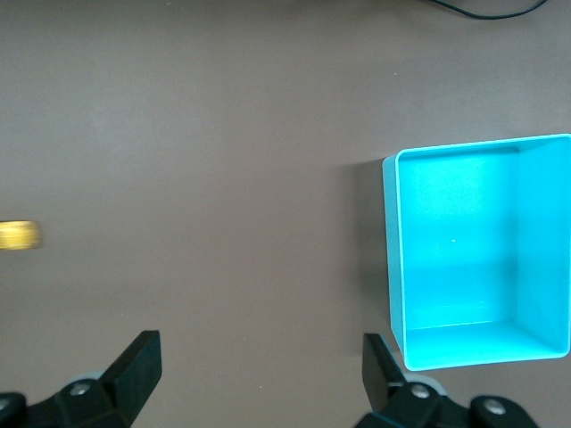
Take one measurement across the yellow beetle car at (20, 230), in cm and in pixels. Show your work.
Physical span ≈ 4.7 cm
Edges: (20, 220), (20, 249)
Apparent span = 249 - 220 = 29 px
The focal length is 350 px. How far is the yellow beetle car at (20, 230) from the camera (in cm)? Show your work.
Depth = focal length * physical span / apparent span = 350 * 4.7 / 29 = 56.7 cm
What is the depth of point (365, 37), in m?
0.532
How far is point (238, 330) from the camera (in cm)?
59.6
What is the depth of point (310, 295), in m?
0.587
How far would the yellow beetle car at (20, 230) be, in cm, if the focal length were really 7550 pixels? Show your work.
Depth = focal length * physical span / apparent span = 7550 * 4.7 / 29 = 1223.6 cm
